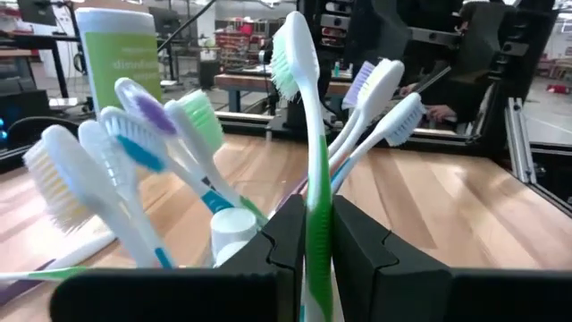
What's the camera depth reading for the green toothbrush at (319, 188)? Tell me briefly. -> It's 10.1 cm away.
Which object, the point at (195, 41) or the point at (21, 230), has more distance to the camera? Tell me briefly. -> Probably the point at (195, 41).
Does the point at (374, 97) lie beyond 10 cm of the camera? -> Yes
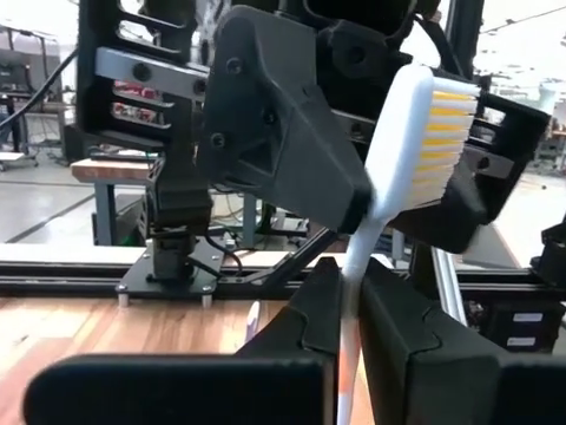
What's the camera depth reading for the yellow-bristled toothbrush at (427, 132)? Tell me briefly. -> It's 8.4 cm away.
Which object, the point at (511, 80) or the point at (90, 274), has more distance to the camera? Tell me briefly. -> Probably the point at (511, 80).
Does the point at (413, 104) lie beyond 10 cm of the camera? -> No
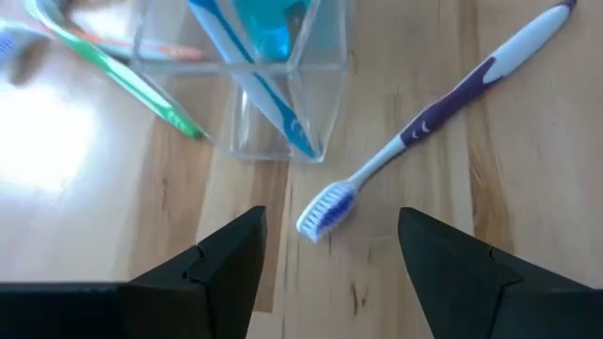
What's the camera depth reading for the purple-handled toothbrush at (429, 122)? Tell me briefly. -> It's 15.3 cm away.
Which object, the point at (25, 126) or the point at (385, 168), has more distance to the camera? Tell me briefly. -> Probably the point at (25, 126).
Does the point at (313, 163) lie beyond 9 cm of the camera? -> Yes
